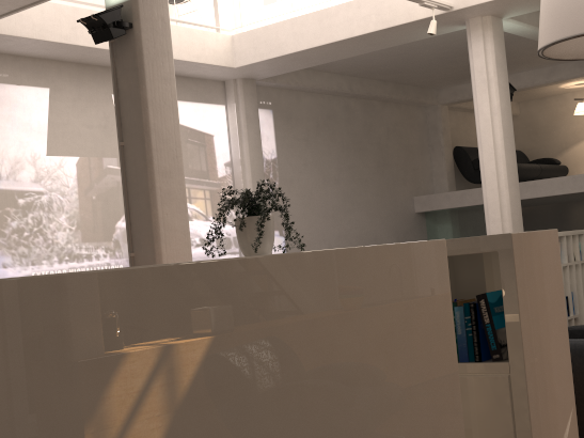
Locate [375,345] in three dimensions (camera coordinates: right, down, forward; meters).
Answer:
(0.32, 0.49, 3.65)

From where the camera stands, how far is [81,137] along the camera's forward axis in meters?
14.0

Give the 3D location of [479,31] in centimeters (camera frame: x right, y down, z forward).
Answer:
(261, -261, 1303)

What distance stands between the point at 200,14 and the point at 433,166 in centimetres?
782

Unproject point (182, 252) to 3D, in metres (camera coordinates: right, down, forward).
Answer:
(-0.93, 0.29, 8.24)

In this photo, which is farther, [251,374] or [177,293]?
[251,374]

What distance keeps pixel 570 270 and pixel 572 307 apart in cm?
58

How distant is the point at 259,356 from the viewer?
315 centimetres

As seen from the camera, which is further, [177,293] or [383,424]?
[383,424]

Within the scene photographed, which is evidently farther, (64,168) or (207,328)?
(64,168)

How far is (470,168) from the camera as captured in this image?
69.3 ft

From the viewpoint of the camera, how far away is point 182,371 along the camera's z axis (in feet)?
9.50

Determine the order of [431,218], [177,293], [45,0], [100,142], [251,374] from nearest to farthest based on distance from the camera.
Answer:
[177,293], [251,374], [45,0], [100,142], [431,218]

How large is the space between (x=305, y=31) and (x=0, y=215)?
5.03 meters

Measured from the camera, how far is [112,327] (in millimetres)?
2719

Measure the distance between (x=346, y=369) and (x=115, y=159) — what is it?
11323mm

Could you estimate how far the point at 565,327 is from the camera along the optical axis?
4959 millimetres

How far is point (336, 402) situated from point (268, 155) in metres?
13.7

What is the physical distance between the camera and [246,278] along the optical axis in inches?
124

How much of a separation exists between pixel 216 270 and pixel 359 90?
15.9 m

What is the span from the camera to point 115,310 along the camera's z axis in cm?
273

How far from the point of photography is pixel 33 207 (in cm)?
1324

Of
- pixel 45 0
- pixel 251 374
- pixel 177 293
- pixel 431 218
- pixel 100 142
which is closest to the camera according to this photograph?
pixel 177 293
